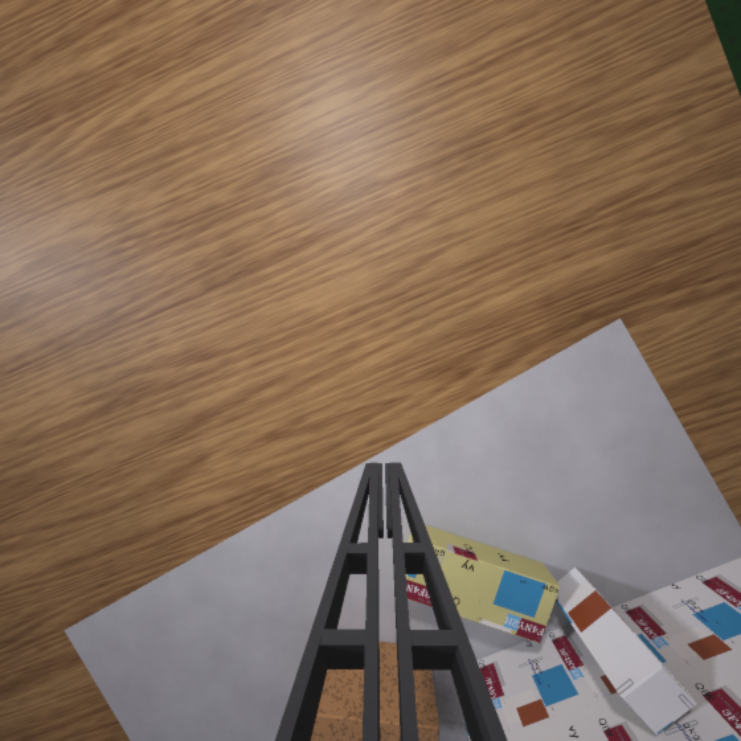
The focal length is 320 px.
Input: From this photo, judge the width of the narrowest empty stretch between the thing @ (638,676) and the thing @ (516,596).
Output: About 1 centimetre.
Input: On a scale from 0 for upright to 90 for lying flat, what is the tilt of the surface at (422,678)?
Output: About 0 deg.
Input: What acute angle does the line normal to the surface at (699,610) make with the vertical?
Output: About 90 deg.
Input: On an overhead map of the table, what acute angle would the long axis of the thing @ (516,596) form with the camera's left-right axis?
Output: About 17 deg.
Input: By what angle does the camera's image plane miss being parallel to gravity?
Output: About 86 deg.
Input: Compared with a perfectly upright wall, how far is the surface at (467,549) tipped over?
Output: About 1 deg.
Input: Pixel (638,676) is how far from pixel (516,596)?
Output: About 7 centimetres.
